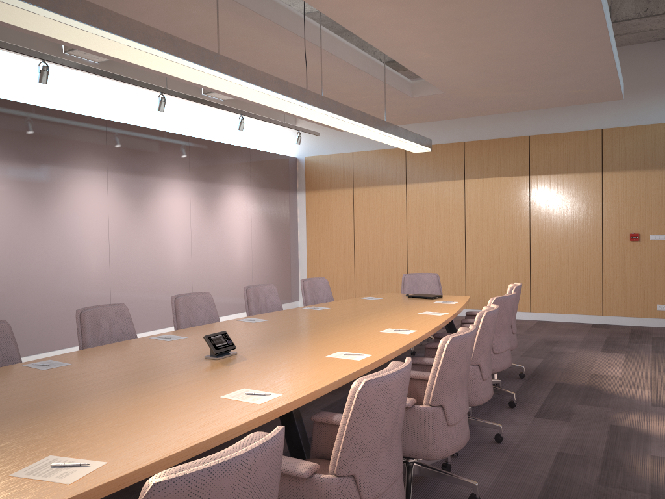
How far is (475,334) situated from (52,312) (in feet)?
18.5

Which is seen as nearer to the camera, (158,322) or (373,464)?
(373,464)

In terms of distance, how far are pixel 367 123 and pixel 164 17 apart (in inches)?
73.1

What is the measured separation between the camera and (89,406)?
2490 millimetres

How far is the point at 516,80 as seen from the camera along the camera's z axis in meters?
6.18

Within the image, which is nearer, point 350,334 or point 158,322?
point 350,334

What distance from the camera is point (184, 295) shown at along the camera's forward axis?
5.20 meters

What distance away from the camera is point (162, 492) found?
1253mm

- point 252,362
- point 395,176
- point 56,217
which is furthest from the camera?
point 395,176

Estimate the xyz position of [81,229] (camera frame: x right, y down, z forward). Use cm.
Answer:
(-317, -26, 728)

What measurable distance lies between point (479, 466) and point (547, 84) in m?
4.47

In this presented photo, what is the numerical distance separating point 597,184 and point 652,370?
385cm

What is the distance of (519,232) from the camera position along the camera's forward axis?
9588 mm

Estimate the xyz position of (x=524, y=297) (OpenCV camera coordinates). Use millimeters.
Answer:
(3193, 805, 9583)

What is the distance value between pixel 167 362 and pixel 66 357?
71cm

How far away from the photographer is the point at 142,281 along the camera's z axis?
814cm

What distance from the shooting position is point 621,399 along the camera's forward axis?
499cm

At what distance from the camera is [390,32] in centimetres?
466

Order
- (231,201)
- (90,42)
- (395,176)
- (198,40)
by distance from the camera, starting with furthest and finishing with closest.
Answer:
(395,176), (231,201), (198,40), (90,42)

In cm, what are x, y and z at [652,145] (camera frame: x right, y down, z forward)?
(479, -156, 861)

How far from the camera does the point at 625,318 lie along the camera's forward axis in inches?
349

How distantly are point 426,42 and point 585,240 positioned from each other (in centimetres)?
552

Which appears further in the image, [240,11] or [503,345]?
[503,345]
